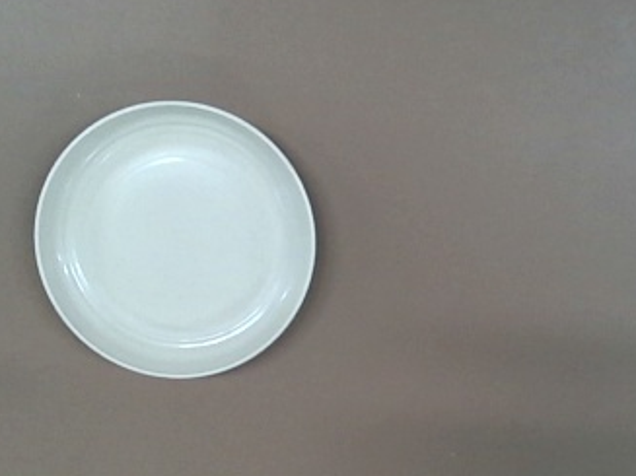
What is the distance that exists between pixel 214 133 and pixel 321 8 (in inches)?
4.52

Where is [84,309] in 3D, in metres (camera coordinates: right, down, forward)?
(-0.173, 0.053, 0.552)

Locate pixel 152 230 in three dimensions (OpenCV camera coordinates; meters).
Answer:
(-0.121, -0.005, 0.552)

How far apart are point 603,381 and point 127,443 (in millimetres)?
375

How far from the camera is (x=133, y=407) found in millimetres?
575

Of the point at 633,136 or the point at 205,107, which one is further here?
the point at 633,136

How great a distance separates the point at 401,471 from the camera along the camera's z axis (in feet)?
1.92

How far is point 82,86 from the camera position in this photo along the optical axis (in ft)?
1.78

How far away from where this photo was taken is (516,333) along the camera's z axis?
1.881 ft

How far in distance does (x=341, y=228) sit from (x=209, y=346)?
133mm

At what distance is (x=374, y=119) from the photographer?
1.807 ft

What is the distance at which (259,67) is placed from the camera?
544mm

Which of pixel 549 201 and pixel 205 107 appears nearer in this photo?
pixel 205 107

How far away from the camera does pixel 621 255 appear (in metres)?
0.57

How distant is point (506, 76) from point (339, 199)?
0.15m

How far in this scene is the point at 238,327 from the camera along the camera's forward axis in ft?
1.83

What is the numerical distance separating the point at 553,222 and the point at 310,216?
7.19 inches

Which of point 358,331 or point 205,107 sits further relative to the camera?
point 358,331

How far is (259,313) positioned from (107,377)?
0.13 meters

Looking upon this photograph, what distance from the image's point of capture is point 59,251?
0.54 meters

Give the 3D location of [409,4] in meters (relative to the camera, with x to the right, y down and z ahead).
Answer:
(0.064, -0.163, 0.541)
